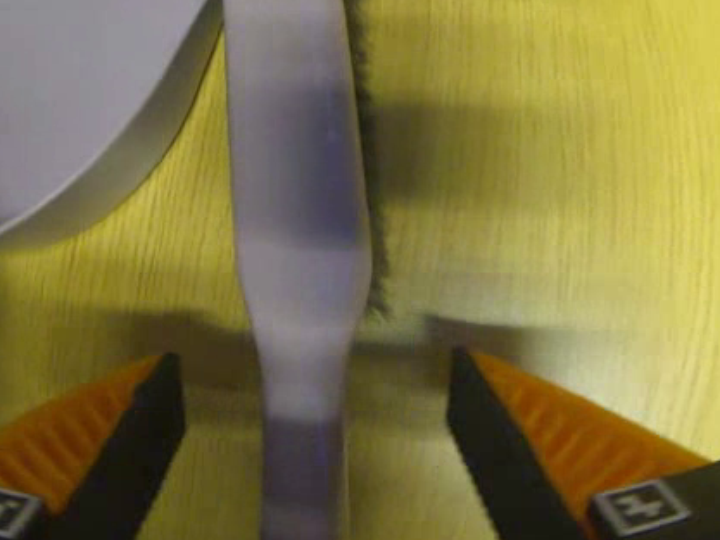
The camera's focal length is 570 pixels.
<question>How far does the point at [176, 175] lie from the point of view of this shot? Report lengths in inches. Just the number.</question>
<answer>6.4</answer>
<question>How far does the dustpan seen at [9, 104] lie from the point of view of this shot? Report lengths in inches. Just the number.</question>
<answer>6.6</answer>
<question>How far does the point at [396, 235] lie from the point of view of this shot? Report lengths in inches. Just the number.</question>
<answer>6.4</answer>
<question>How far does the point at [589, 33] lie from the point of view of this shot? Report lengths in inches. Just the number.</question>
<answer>6.3</answer>
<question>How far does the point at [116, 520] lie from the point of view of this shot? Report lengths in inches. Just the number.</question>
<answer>3.5</answer>
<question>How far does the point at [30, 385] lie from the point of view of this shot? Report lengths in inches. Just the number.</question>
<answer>6.5</answer>
